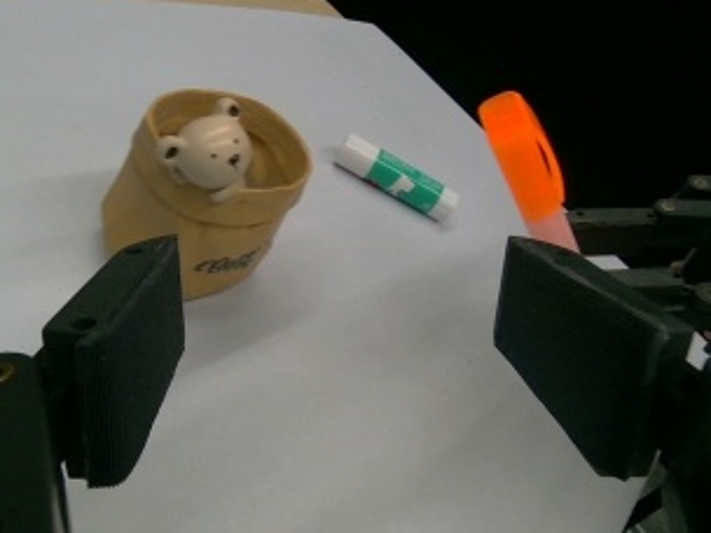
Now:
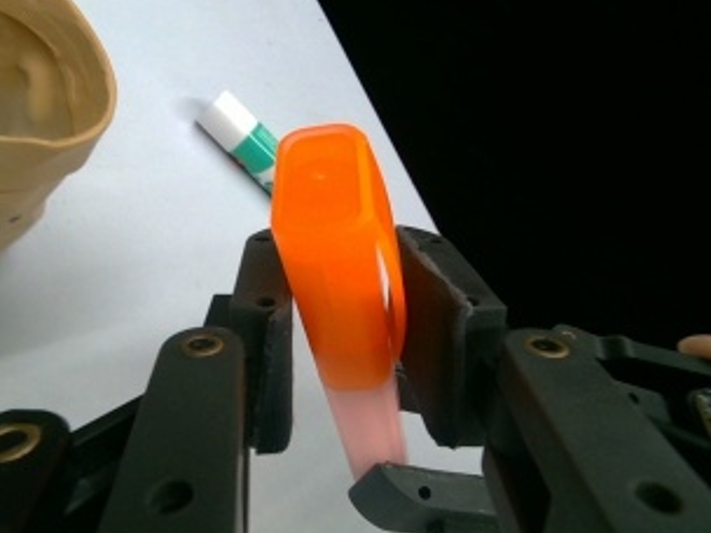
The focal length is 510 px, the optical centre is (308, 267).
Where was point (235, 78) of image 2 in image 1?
[350, 123]
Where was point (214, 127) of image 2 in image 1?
[349, 162]
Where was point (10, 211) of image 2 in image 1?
[266, 236]
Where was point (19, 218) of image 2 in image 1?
[268, 241]
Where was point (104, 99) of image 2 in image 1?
[302, 156]
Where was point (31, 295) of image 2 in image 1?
[274, 296]
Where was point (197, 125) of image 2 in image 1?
[336, 164]
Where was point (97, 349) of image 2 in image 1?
[321, 323]
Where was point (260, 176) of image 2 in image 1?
[392, 188]
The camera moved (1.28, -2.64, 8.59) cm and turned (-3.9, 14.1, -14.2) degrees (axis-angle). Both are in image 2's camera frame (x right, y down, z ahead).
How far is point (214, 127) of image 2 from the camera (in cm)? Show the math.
In image 1: (349, 162)
Lens distortion: small
Corrected for the turn = (349, 162) rotated by (3.9, -14.1, 14.2) degrees = (253, 123)
Parallax in x = 253 - 214 = 39 px
Pixels from centre = 253 - 308 = -55 px
Depth = (focal length × move right - pixels from centre × move ahead) / parallax = (510 × 1.28 - (-55) × 8.59) / 39 = (652.8 - (-472.45)) / 39 = 1125.25 / 39 = 28.9 cm
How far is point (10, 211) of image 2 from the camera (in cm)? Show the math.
In image 1: (266, 236)
Lens distortion: small
Corrected for the turn = (266, 236) rotated by (3.9, -14.1, 14.2) degrees = (149, 173)
Parallax in x = 149 - 10 = 139 px
Pixels from centre = 149 - 308 = -159 px
Depth = (focal length × move right - pixels from centre × move ahead) / parallax = (510 × 1.28 - (-159) × 8.59) / 139 = (652.8 - (-1365.81)) / 139 = 2018.61 / 139 = 14.5 cm
